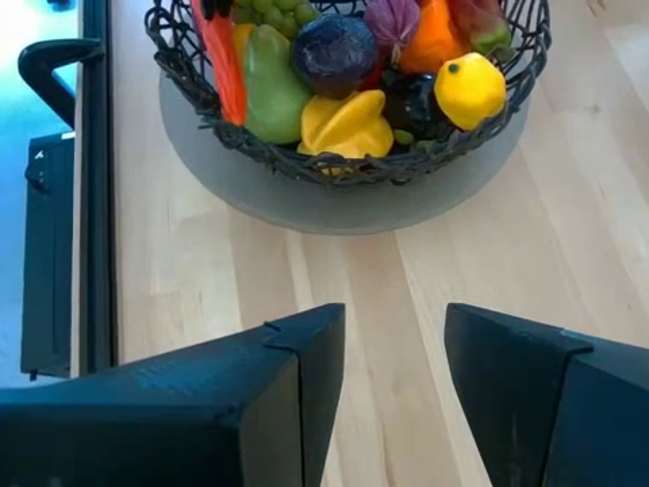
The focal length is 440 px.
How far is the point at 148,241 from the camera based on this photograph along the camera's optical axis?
1.340 feet

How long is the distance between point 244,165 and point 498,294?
0.861ft

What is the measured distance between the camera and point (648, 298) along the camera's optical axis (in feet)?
1.16

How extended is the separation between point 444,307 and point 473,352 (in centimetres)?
28.4

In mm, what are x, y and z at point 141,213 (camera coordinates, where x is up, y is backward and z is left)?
(28, -420, 169)

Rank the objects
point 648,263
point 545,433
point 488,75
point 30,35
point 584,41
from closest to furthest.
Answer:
point 545,433
point 488,75
point 648,263
point 584,41
point 30,35

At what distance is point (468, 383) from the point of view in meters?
0.09

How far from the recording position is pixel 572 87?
0.44m

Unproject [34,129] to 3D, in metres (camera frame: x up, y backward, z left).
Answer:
(0.377, -1.514, 0.954)

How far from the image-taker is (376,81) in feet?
1.14

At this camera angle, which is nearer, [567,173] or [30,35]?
[567,173]

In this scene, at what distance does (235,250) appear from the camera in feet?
1.31

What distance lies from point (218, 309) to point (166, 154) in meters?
0.17

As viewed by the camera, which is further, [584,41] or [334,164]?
[584,41]

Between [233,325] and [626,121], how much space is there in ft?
1.42

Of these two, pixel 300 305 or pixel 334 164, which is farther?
pixel 300 305

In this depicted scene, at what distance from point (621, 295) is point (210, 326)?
0.35 m

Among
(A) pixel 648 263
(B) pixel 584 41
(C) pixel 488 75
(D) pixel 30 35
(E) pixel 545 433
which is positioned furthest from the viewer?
(D) pixel 30 35

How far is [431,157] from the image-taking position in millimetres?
309

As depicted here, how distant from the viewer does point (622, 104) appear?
0.43 meters

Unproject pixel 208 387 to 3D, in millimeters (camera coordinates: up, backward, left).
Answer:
(-15, -47, 12)

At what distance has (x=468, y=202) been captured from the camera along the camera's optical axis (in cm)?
40.1

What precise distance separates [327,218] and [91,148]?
0.24 m
